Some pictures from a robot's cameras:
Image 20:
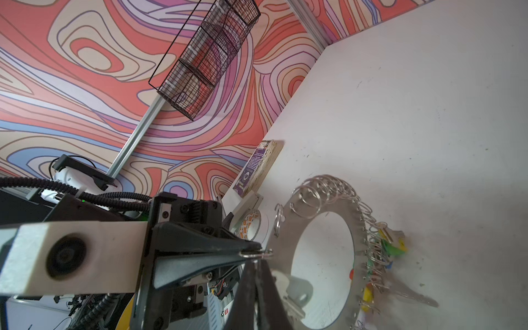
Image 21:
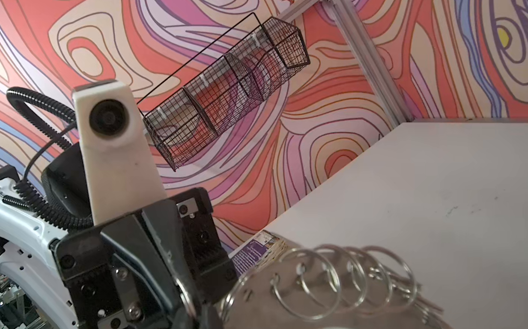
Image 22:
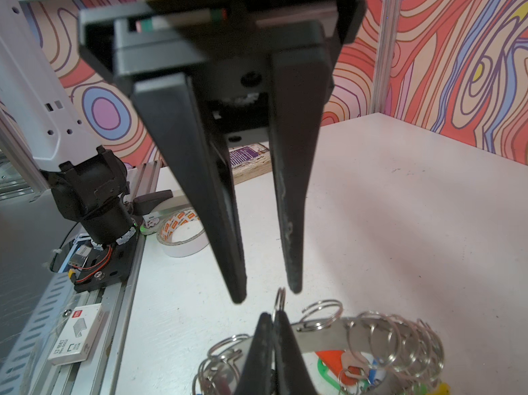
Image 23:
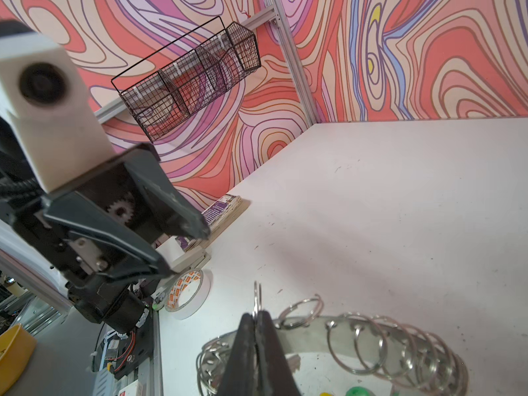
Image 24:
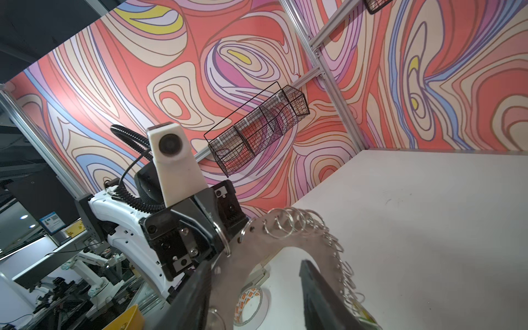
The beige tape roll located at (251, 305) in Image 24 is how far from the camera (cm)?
44.6

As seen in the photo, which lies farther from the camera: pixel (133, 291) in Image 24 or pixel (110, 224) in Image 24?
pixel (133, 291) in Image 24

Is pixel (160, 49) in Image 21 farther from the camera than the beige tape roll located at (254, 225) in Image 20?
Yep.

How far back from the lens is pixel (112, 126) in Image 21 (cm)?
15.4

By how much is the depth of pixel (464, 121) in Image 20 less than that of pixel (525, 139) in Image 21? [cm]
30.6

